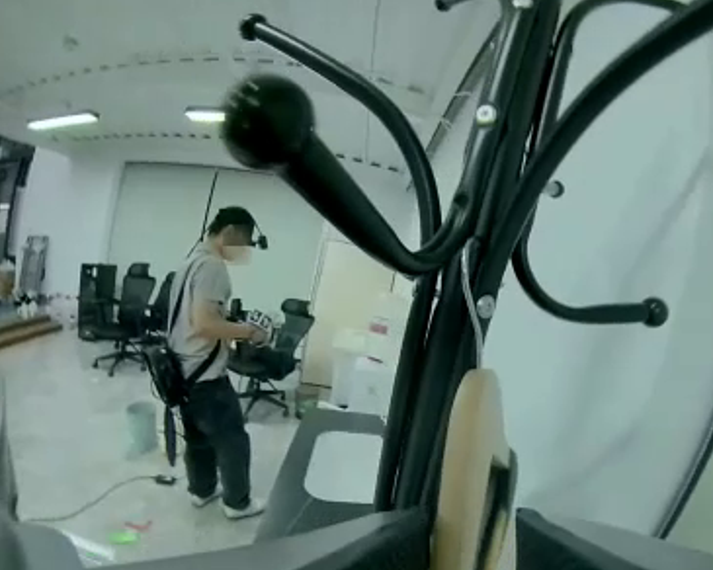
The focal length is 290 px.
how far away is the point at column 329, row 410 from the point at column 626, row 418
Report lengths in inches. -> roughly 50.5 inches
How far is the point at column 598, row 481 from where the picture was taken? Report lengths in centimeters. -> roughly 22.4 centimeters
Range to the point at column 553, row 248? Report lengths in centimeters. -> roughly 48.2 centimeters
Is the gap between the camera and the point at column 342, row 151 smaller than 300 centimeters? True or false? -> false
